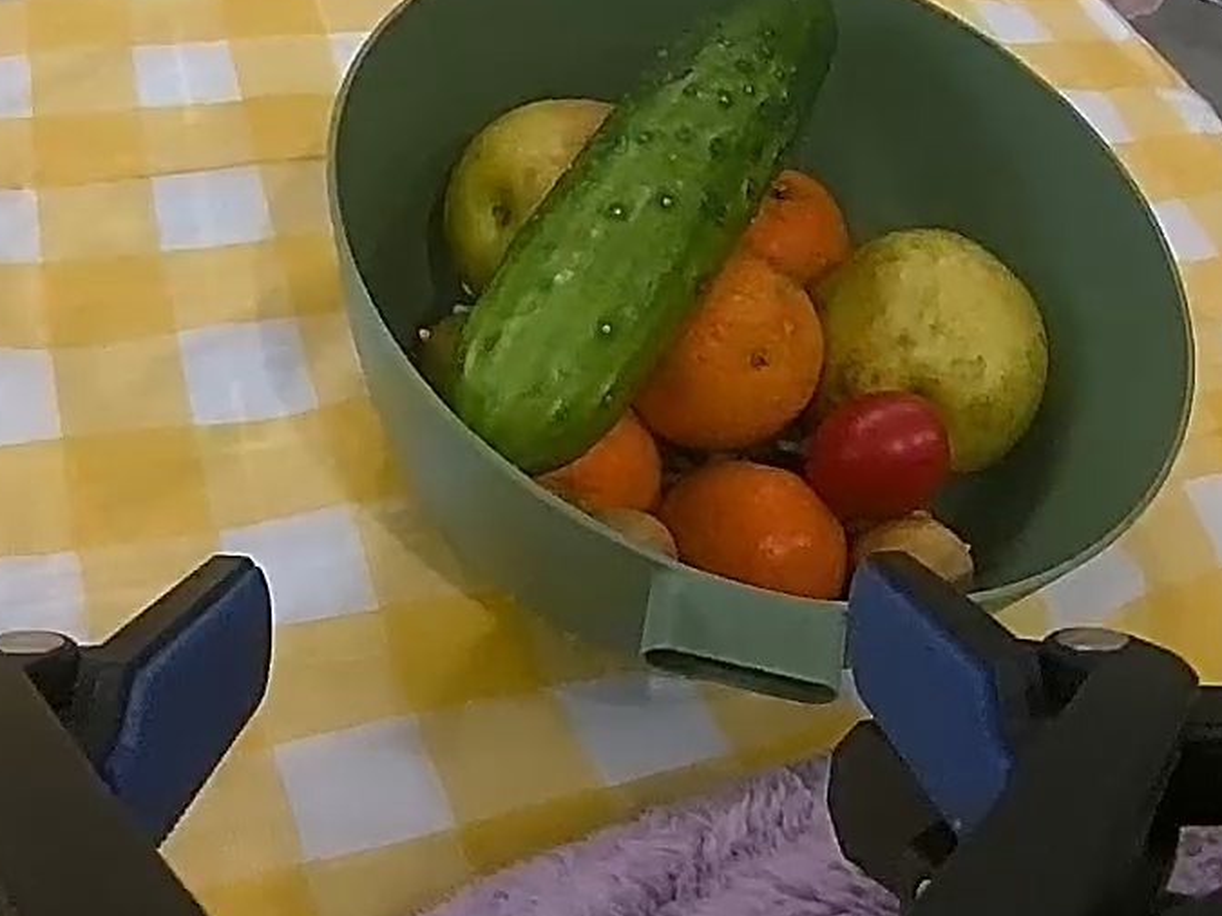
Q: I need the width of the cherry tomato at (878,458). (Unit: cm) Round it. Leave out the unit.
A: 3
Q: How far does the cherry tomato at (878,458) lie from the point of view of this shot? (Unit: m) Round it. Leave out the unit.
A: 0.28
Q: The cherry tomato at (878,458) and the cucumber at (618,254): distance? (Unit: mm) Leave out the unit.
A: 77
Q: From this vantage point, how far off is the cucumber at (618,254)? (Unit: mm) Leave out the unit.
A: 247
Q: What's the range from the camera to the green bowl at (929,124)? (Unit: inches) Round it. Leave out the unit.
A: 14
